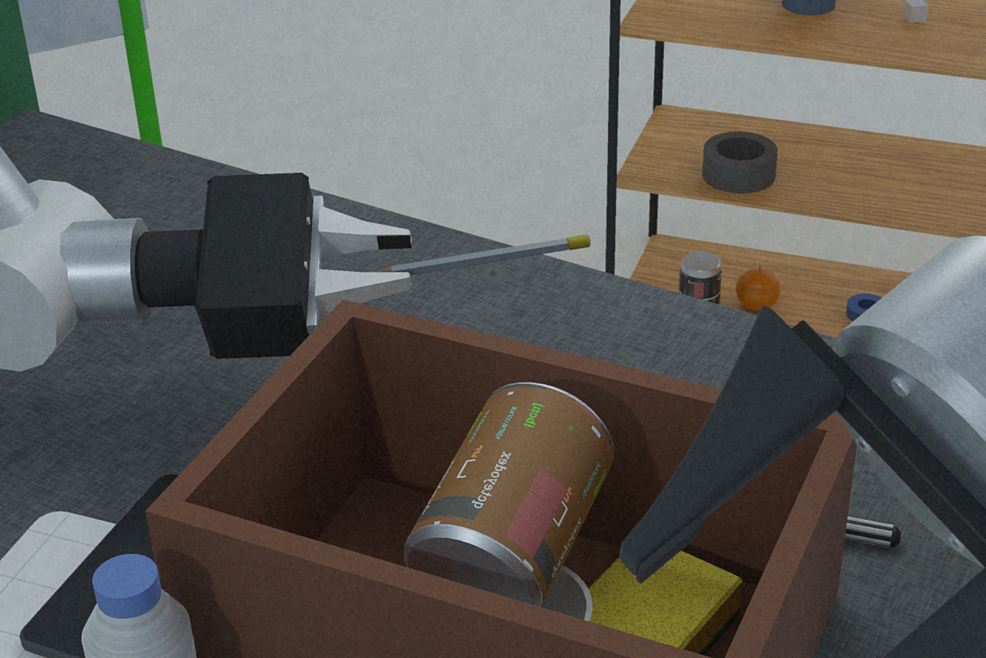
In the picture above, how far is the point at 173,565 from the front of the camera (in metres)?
0.81

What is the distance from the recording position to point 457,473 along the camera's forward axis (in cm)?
81.6

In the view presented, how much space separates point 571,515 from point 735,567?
13.9cm

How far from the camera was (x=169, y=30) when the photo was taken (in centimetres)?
374.4

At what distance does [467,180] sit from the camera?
3.14 meters

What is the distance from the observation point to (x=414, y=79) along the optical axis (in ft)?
11.50

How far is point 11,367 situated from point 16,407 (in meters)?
0.07

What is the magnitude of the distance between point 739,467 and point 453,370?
533mm

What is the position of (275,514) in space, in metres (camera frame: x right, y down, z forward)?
(-0.118, 0.101, 0.895)

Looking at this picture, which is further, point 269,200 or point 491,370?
point 269,200

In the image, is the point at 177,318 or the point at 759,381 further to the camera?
the point at 177,318

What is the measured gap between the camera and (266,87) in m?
3.49

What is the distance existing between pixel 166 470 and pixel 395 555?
0.559 feet

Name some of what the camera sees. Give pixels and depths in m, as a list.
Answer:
- can (514, 494): 0.798 m

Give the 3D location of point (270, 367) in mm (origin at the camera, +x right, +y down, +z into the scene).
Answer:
(-149, 26, 1102)

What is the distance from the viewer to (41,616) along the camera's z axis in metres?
0.90

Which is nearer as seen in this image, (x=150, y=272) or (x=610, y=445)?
(x=610, y=445)

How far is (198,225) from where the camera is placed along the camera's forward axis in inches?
49.52
